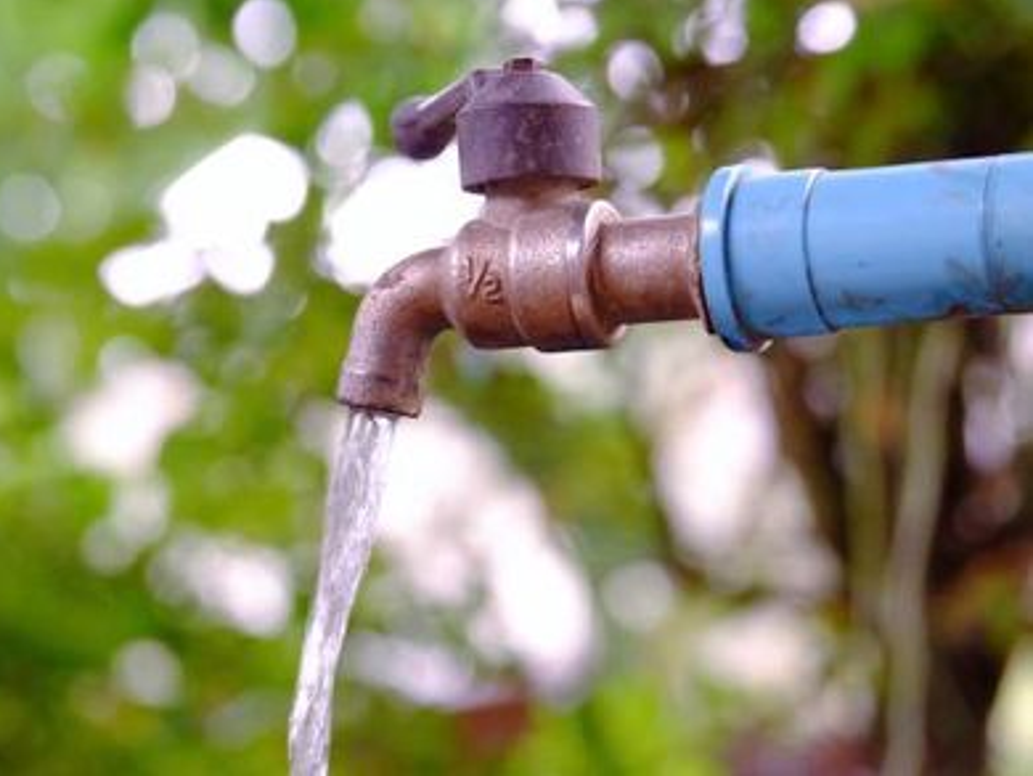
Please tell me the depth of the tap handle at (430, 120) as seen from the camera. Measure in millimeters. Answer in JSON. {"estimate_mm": 625}
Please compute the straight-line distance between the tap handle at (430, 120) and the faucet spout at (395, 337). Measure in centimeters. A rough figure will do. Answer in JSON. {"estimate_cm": 4}
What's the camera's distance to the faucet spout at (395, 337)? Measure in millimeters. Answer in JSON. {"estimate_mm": 625}
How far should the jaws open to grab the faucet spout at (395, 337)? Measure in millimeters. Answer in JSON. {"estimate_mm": 15}
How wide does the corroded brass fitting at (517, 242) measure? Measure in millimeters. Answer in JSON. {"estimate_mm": 69}
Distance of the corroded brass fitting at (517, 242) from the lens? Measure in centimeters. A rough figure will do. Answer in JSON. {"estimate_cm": 60}
